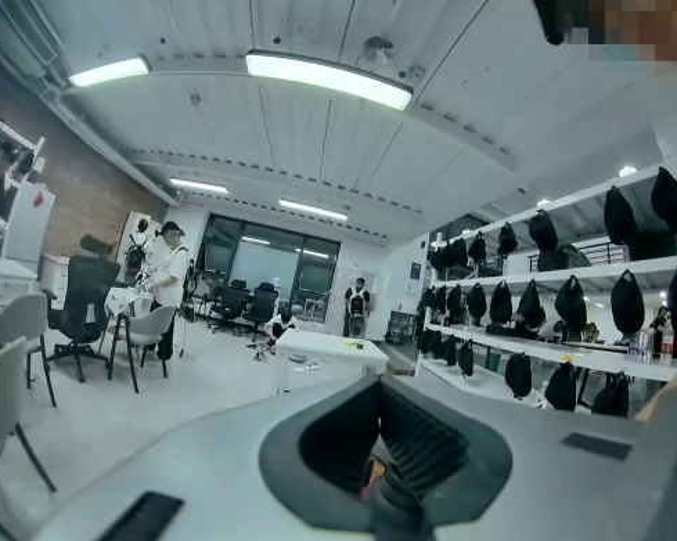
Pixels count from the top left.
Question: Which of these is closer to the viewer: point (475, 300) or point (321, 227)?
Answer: Between point (475, 300) and point (321, 227), the one more in the foreground is point (475, 300).

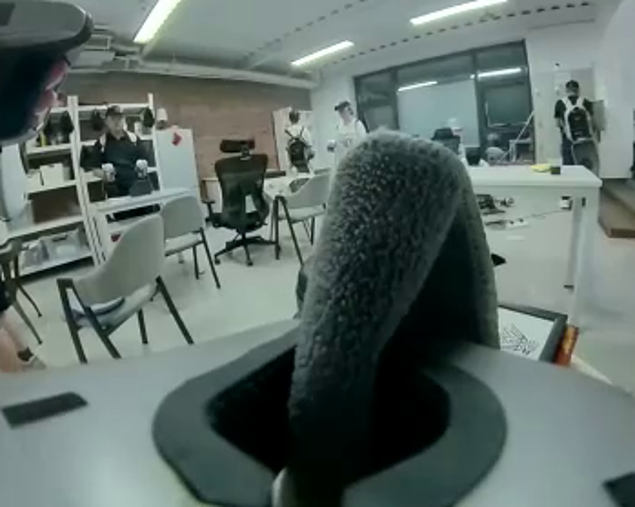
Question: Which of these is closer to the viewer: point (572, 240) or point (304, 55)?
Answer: Between point (572, 240) and point (304, 55), the one more in the foreground is point (572, 240).

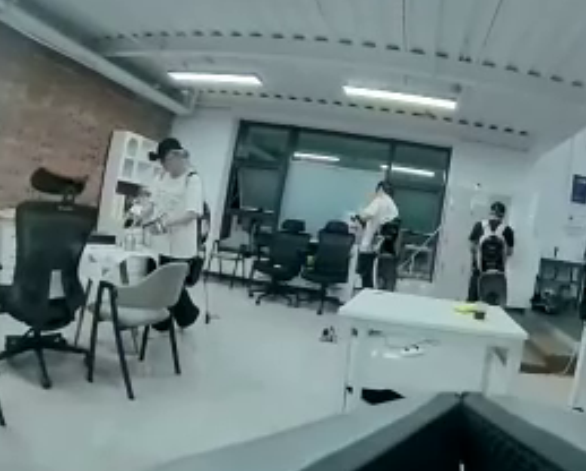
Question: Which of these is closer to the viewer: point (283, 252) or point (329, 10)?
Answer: Between point (283, 252) and point (329, 10), the one more in the foreground is point (329, 10).

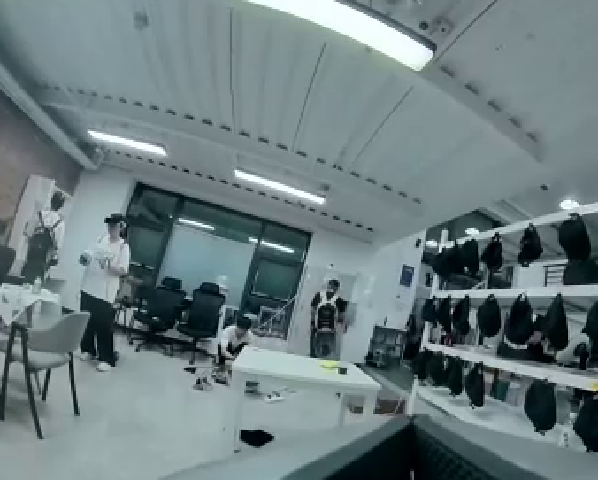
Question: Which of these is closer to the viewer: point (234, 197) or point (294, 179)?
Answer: Between point (234, 197) and point (294, 179), the one more in the foreground is point (294, 179).

